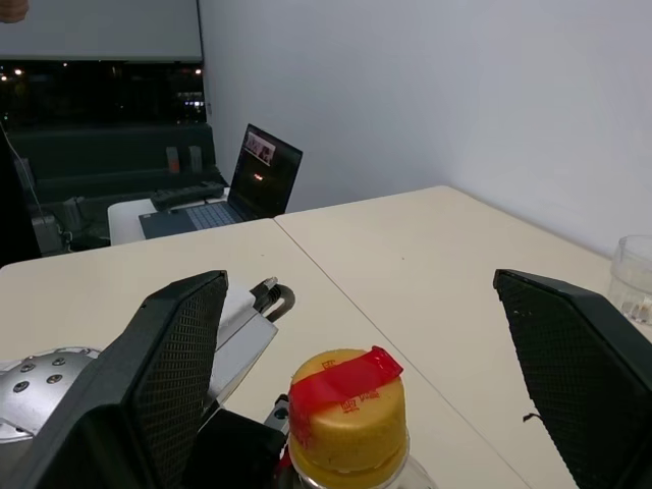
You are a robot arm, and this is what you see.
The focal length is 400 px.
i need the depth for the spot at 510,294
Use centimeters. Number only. 9.6
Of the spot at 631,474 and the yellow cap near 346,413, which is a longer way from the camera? yellow cap near 346,413
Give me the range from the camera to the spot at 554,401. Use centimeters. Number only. 7.7
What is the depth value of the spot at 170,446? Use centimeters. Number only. 6.7
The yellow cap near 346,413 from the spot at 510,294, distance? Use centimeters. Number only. 4.9
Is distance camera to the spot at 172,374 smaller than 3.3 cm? No.
